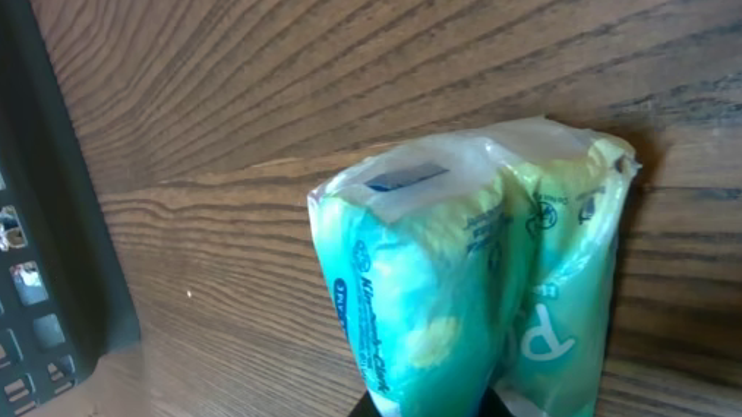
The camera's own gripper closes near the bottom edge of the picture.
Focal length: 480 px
The black basket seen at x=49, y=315 — how far ahead of the fingertips along the approach axis? Tell me briefly. Approximately 18.0 centimetres.
How far left or right should I steer the arm to line up with the black basket? Tell me briefly. Best guess: 24.6 centimetres left.
